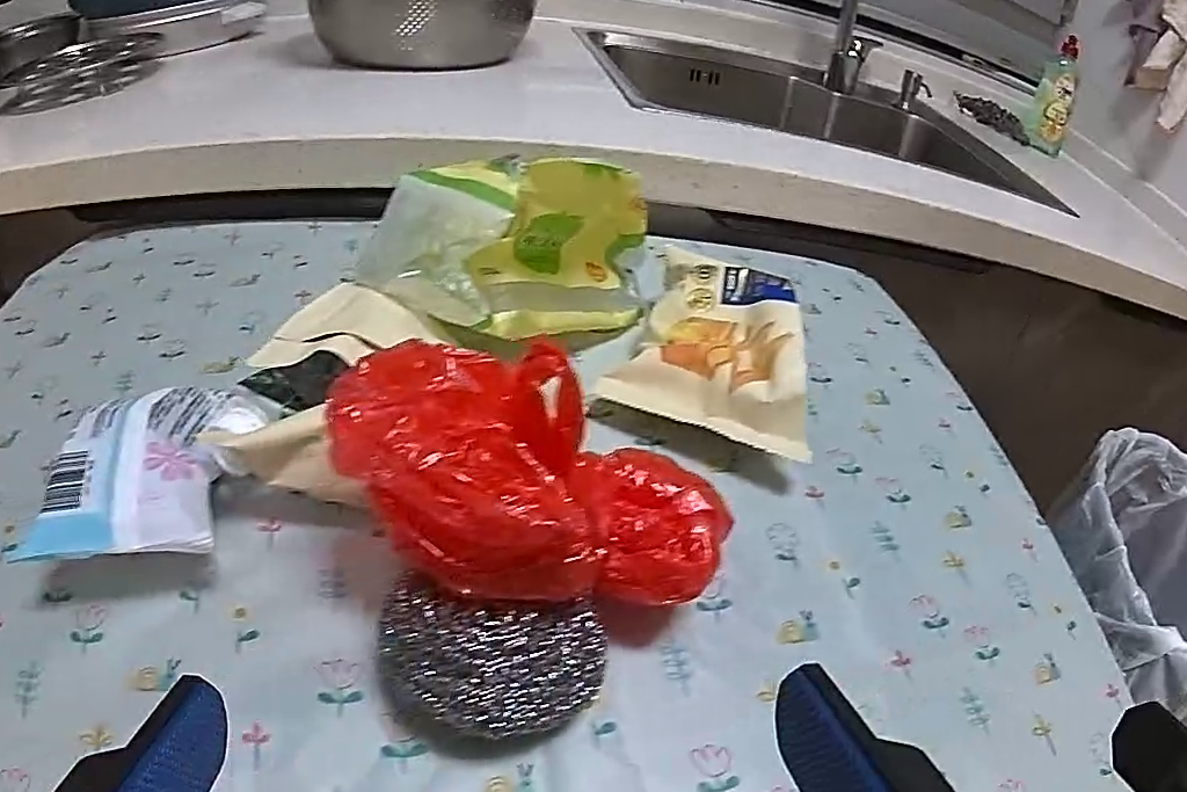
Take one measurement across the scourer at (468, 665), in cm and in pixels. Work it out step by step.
Physical size ≈ 7.2 cm
Endpoints: (377, 652), (601, 685)
Apparent size = √((601 − 377)² + (685 − 652)²) = 226 px
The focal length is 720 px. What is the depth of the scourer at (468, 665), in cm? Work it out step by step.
Depth = focal length × physical size ÷ apparent size = 720 × 7.2 ÷ 226 = 22.9 cm
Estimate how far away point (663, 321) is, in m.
0.37
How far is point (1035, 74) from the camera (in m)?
0.90
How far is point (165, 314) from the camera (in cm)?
41.8
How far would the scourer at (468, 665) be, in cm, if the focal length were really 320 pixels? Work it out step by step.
Depth = focal length × physical size ÷ apparent size = 320 × 7.2 ÷ 226 = 10.2 cm
